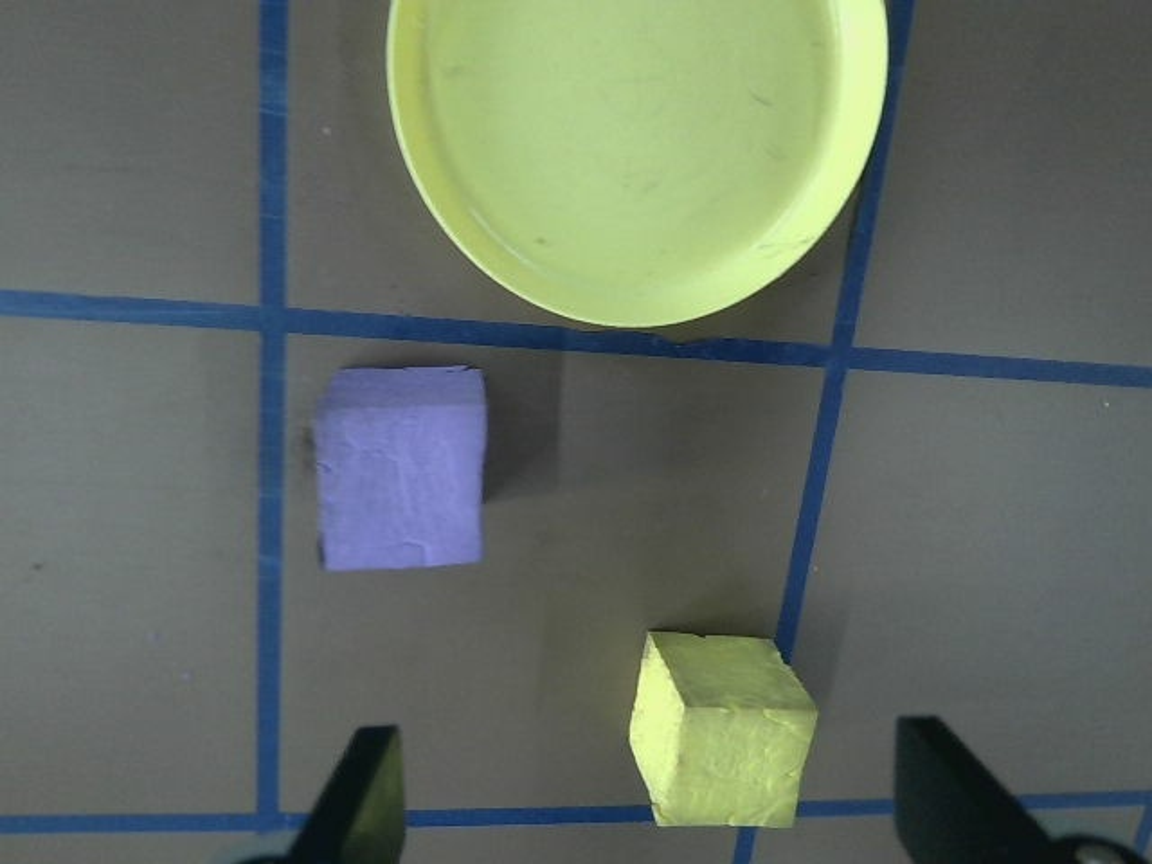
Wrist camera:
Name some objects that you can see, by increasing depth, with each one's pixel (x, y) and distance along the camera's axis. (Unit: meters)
purple cube: [400, 452]; 0.290 m
yellow plate: [611, 162]; 0.326 m
yellow cube: [722, 729]; 0.339 m

